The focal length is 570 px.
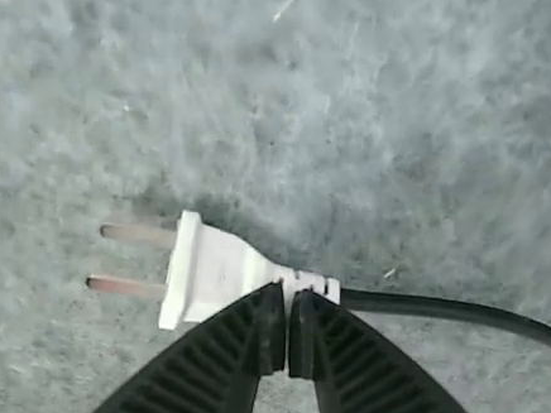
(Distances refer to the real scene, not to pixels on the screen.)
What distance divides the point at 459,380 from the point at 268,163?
0.08 meters

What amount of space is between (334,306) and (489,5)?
6.6 cm

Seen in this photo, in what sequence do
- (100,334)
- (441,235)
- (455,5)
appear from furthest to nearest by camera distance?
(100,334) → (441,235) → (455,5)

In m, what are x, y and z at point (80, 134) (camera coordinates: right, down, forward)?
(-0.040, -0.015, 0.124)

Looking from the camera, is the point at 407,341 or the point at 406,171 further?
the point at 407,341

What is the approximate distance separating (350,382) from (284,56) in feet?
0.20

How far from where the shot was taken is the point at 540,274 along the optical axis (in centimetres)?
12.6

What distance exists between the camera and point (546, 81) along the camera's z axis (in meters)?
0.11

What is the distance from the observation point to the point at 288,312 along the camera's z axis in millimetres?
128

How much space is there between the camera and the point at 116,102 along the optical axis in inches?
4.73

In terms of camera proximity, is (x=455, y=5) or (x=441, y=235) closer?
(x=455, y=5)

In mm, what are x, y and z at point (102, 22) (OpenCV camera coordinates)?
(-33, -35, 113)

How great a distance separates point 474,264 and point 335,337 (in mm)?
40

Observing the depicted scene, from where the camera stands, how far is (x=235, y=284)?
0.13 meters

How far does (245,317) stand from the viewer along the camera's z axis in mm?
114

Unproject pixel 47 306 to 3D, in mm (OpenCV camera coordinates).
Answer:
(-56, 25, 147)

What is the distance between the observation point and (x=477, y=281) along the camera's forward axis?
5.08 inches

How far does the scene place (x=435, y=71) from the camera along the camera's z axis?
0.11 metres

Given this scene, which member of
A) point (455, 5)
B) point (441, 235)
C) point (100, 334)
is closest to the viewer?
point (455, 5)

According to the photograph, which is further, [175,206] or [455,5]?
[175,206]

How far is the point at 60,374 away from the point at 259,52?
0.10m

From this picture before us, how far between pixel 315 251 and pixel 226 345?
0.03 m

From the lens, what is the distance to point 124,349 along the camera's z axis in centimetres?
15.1
